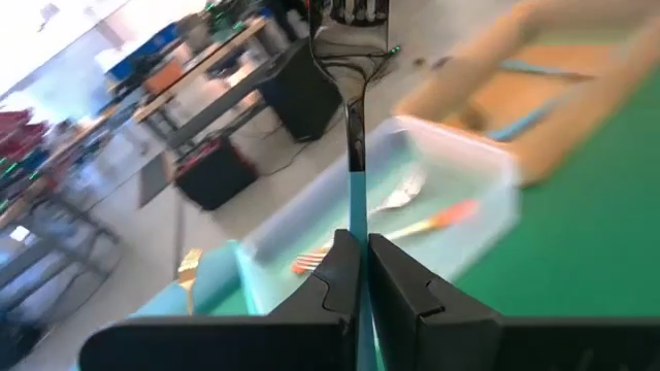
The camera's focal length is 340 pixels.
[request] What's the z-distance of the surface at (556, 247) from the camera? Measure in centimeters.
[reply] 27.6 cm.
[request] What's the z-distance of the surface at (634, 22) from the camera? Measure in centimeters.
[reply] 36.5 cm.
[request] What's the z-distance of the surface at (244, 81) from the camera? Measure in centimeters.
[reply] 243.9 cm.
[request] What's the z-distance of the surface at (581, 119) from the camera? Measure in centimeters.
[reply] 30.6 cm.
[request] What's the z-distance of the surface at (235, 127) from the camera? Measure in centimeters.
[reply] 306.5 cm.
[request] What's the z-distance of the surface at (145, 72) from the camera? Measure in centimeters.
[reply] 273.6 cm.
